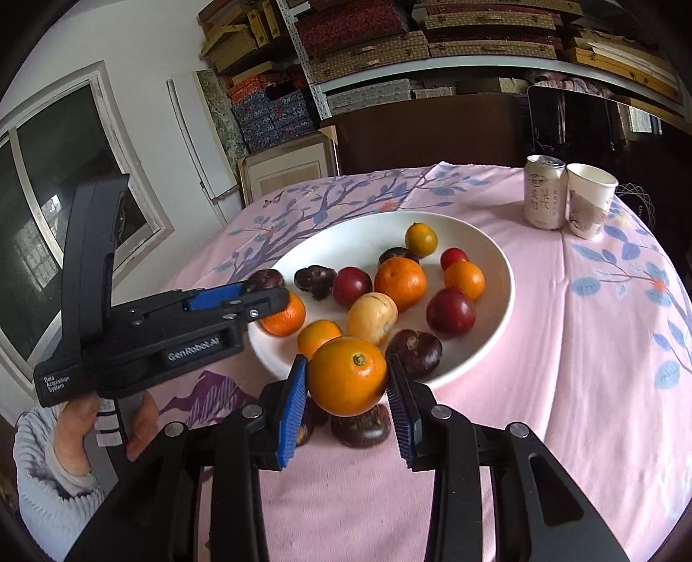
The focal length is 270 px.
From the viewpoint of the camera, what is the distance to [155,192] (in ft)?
3.327

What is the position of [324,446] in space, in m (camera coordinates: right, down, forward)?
(-0.017, 0.112, 0.173)

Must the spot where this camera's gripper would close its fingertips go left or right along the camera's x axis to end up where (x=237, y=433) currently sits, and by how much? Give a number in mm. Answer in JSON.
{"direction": "left", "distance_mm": 33}

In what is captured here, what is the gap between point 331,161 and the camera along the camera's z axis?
3.687ft

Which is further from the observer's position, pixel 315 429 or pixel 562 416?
pixel 315 429

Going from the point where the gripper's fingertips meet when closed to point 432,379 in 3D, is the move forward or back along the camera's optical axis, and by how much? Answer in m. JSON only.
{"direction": "forward", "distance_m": 0.029}

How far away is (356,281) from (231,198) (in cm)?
149.8

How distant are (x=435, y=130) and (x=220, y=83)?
1304mm

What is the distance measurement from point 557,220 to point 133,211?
5.270 feet

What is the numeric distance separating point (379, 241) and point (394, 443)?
0.241m

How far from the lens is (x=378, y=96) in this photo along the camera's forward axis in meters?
0.935

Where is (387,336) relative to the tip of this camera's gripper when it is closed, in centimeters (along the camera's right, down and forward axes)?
(3.0, -0.3, 7.8)

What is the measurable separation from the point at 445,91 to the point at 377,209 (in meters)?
0.872

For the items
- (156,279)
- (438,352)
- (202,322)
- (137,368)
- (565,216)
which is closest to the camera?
(137,368)

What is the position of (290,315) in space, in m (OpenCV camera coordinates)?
(-0.052, 0.019, 0.236)

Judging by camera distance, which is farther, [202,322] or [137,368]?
[202,322]

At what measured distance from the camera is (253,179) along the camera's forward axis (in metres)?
1.356

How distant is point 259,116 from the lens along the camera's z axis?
1.225 metres

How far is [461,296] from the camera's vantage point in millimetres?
184

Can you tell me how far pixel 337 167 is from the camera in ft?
3.694

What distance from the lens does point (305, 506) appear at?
0.139m

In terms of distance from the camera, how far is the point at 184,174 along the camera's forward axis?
113.1 centimetres

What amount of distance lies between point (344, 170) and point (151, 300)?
3.888 feet

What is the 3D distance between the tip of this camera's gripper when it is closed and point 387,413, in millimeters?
66

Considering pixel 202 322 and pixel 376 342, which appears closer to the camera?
pixel 202 322

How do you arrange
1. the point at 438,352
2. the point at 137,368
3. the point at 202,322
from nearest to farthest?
the point at 137,368 < the point at 202,322 < the point at 438,352

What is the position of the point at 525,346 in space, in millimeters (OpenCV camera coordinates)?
(143, 43, 178)
